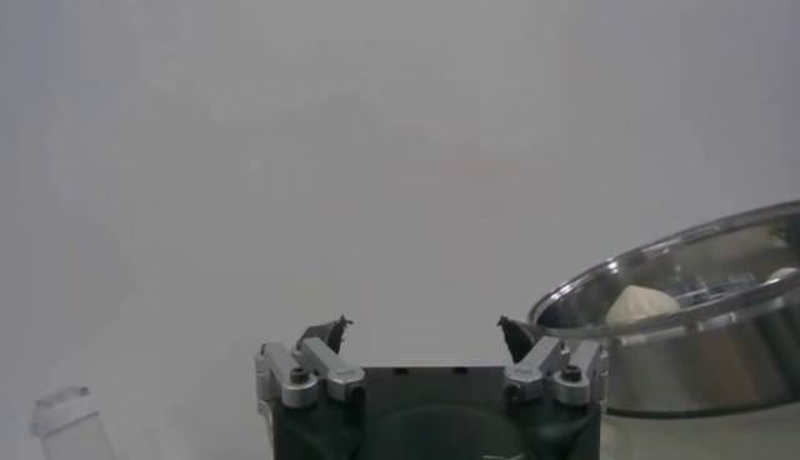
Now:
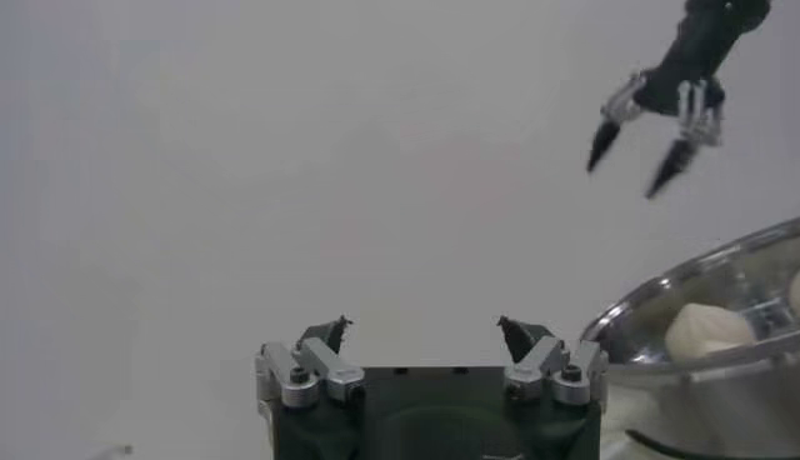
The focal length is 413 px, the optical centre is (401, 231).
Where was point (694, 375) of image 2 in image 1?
[622, 340]
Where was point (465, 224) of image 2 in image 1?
[437, 199]
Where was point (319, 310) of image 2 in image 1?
[288, 270]
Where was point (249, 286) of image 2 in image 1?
[220, 241]
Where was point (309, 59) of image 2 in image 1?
[297, 20]
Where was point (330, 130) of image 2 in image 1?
[313, 94]
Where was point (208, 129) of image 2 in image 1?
[188, 79]
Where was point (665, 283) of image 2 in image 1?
[613, 267]
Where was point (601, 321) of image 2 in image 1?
[553, 296]
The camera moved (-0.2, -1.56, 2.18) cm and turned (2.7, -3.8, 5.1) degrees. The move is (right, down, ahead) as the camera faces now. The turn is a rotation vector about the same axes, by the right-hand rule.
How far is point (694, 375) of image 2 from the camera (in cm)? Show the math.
In image 1: (622, 340)
Lens distortion: small
Corrected for the turn = (622, 340) rotated by (-2.7, 3.8, -5.1) degrees = (672, 343)
Parallax in y = 343 - 375 = -32 px
Pixels from centre = 343 - 231 = 112 px
Depth = (focal length * move down - pixels from centre * move ahead) / parallax = (413 * (-1.56) - 112 * 2.18) / (-32) = (-644.28 - 244.16) / (-32) = -888.44 / (-32) = 27.8 cm
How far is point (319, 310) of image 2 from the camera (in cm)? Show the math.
In image 1: (288, 270)
Lens distortion: small
Corrected for the turn = (288, 270) rotated by (-2.7, 3.8, -5.1) degrees = (321, 298)
Parallax in y = 298 - 310 = -12 px
Pixels from centre = 298 - 231 = 67 px
Depth = (focal length * move down - pixels from centre * move ahead) / parallax = (413 * (-1.56) - 67 * 2.18) / (-12) = (-644.28 - 146.06) / (-12) = -790.34 / (-12) = 65.9 cm
